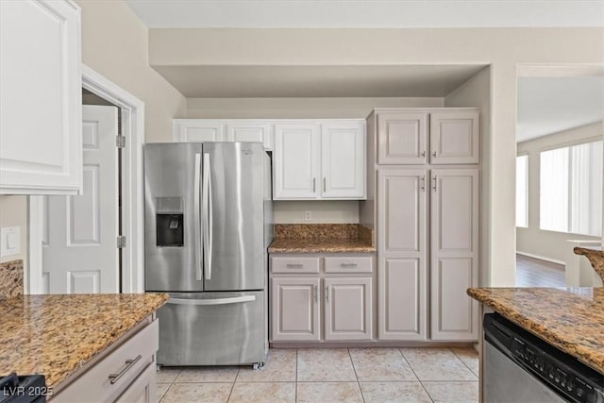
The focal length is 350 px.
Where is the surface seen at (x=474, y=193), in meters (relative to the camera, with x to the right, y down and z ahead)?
(1.45, -0.07, 2.97)

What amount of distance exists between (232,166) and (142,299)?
4.56 ft

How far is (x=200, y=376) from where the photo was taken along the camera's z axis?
2.67m

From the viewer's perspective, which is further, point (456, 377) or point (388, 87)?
point (388, 87)

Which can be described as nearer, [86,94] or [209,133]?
[86,94]

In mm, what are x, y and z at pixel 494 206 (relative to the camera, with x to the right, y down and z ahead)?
(1547, 38, 2848)

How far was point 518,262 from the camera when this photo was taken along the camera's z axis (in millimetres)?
7633

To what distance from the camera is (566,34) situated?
9.14 ft

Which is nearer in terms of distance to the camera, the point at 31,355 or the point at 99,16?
the point at 31,355

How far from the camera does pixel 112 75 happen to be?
7.36 feet

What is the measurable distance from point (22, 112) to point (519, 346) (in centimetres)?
181

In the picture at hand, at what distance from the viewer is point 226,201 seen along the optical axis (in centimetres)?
268

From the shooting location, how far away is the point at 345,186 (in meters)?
3.30

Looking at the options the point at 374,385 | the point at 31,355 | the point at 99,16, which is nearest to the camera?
the point at 31,355

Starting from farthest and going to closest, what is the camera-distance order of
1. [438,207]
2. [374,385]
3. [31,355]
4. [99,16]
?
[438,207] → [374,385] → [99,16] → [31,355]

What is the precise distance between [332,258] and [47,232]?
6.79ft

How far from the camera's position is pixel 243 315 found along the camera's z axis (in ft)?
8.95

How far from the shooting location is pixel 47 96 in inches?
48.7

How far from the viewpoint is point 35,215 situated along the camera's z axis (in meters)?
1.56

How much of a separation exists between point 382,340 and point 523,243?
7.09 metres

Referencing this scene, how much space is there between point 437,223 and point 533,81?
2.39m

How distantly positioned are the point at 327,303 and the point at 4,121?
249cm

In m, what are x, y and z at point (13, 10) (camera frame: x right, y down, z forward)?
(-0.90, -0.60, 1.10)
